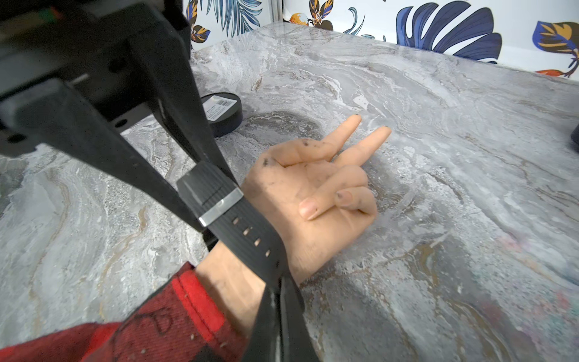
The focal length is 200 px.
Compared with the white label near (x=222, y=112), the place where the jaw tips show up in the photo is lower.
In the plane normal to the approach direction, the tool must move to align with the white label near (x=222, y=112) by 82 mm left and 38 mm up.
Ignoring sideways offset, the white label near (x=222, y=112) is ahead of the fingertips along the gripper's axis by 221 mm.
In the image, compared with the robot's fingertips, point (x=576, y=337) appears lower.
